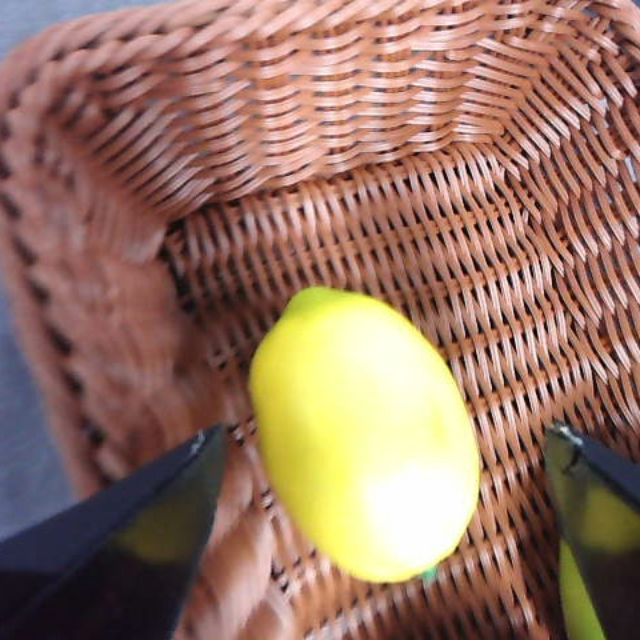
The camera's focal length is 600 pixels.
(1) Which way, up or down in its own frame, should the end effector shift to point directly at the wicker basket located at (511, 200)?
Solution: Up
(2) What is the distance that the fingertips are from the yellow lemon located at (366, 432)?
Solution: 1.6 centimeters
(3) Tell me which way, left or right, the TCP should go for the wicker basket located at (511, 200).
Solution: Right
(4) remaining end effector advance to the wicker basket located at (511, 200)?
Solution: 12.0 centimeters
